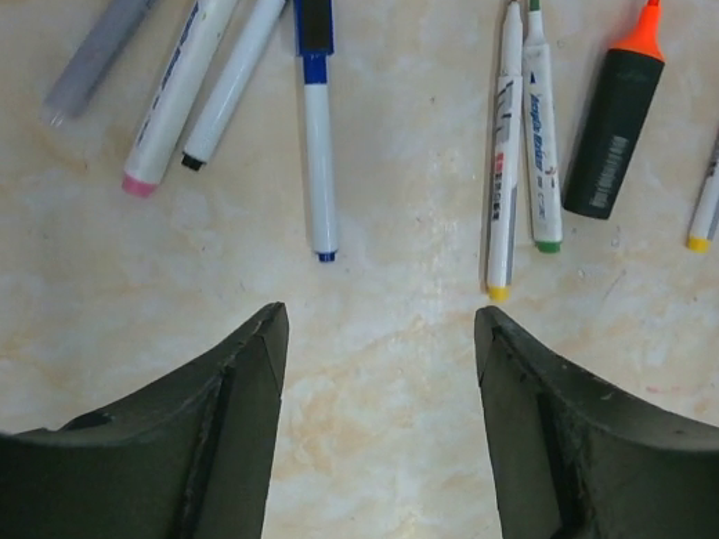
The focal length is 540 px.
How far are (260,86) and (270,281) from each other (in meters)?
0.08

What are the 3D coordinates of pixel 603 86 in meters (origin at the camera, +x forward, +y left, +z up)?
(0.228, -0.107, 0.080)

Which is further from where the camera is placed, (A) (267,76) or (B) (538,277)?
(B) (538,277)

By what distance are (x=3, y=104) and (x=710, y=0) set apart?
0.30 meters

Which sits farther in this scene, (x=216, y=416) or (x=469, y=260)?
(x=469, y=260)

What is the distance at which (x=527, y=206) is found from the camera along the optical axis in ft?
0.81

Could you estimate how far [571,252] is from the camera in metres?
0.26

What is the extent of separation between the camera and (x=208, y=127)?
0.649 feet

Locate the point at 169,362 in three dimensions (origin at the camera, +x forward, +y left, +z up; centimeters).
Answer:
(23.0, 7.9, -3.9)

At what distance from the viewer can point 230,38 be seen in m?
0.20

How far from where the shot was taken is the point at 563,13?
0.737ft

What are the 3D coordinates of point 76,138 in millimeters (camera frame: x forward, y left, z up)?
(198, 103, 48)

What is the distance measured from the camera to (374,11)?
8.17 inches

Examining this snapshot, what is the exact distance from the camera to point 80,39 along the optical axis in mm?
189

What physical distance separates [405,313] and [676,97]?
0.546 feet

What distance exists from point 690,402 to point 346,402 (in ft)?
0.68

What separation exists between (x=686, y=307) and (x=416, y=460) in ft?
0.55

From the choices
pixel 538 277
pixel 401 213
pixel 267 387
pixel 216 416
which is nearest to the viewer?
pixel 216 416

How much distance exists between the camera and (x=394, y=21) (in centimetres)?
21.0

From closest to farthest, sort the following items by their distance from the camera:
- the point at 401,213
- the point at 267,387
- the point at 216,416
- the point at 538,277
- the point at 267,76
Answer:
the point at 216,416 → the point at 267,387 → the point at 267,76 → the point at 401,213 → the point at 538,277

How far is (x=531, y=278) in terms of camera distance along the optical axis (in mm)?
258

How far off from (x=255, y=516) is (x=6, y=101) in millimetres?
167
